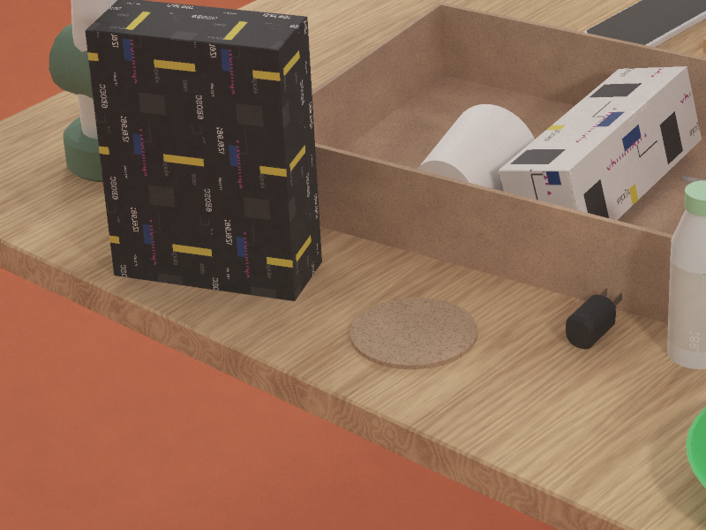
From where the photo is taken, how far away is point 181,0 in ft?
13.90

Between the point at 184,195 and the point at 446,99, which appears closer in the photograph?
the point at 184,195

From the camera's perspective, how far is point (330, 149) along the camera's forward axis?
5.595ft

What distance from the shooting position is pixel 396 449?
1.51m

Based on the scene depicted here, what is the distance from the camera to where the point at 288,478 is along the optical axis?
110.71 inches

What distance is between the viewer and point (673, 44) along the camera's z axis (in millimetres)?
2029

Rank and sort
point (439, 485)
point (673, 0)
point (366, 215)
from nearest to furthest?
point (366, 215), point (673, 0), point (439, 485)

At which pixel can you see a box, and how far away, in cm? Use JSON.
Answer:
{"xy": [610, 144], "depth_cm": 168.5}

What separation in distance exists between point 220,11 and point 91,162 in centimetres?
27.4

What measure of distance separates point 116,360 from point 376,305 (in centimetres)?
150.3

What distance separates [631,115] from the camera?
1713 mm

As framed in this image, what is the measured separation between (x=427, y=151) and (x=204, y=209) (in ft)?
0.96

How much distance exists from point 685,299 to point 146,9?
0.47m

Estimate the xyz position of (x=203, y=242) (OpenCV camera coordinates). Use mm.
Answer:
(-117, -18, 1647)

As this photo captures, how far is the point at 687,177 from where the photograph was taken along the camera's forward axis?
1.78m

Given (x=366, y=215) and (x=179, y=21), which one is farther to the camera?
(x=366, y=215)

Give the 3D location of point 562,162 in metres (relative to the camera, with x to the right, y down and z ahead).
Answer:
(0.165, -0.081, 1.655)

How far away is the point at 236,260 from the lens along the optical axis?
164.5 cm

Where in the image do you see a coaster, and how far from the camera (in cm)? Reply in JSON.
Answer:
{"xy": [414, 333], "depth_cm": 159.2}
